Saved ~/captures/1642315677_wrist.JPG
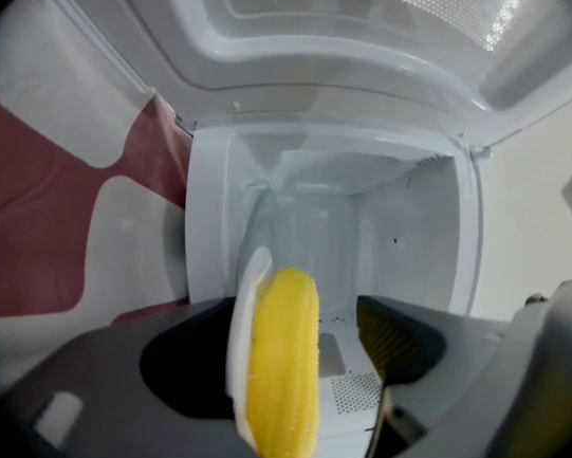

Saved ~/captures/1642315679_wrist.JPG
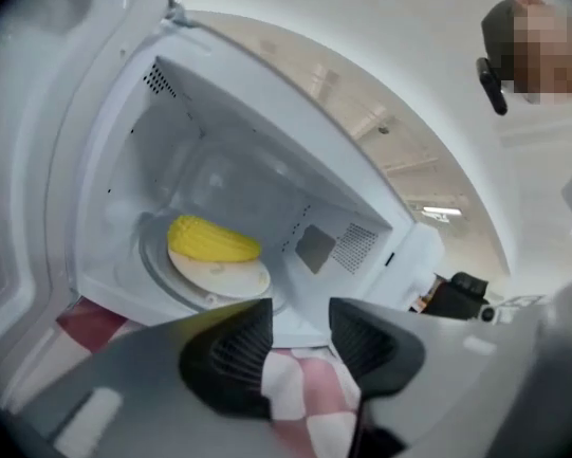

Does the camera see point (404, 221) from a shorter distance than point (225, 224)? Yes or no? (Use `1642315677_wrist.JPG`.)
no
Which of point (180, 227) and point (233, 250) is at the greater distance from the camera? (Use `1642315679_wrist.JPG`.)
I'd go with point (233, 250).
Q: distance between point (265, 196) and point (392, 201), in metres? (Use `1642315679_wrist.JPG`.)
I get 0.269 metres.
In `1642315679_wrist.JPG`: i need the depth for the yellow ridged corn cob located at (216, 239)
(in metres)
Roughly 0.209 metres from the viewpoint.
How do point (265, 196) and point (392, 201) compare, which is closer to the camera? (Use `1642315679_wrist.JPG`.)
That would be point (392, 201).
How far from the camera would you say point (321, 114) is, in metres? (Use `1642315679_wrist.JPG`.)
0.101 metres from the camera.
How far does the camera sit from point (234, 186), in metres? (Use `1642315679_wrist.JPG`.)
Around 0.336 metres.
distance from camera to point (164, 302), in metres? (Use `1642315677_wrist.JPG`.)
Roughly 0.089 metres from the viewpoint.
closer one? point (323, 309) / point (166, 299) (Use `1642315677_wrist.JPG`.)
Point (166, 299).
